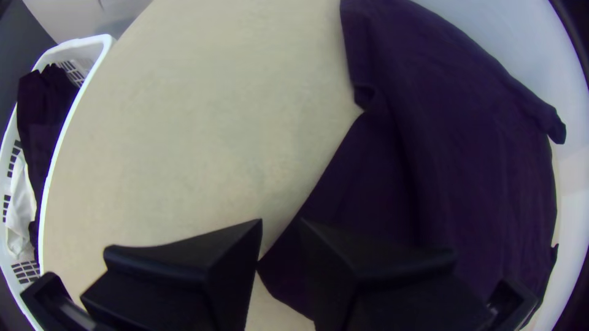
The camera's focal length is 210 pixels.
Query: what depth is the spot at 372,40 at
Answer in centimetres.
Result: Approximately 16.9 cm.
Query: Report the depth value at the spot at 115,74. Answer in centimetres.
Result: I'd estimate 16.0 cm.
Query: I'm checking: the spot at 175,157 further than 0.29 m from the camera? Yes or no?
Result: No.
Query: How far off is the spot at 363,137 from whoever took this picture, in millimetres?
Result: Estimated at 152 mm.
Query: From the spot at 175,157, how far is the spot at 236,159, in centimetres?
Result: roughly 4.7 cm
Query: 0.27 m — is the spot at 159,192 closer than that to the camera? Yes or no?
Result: Yes.
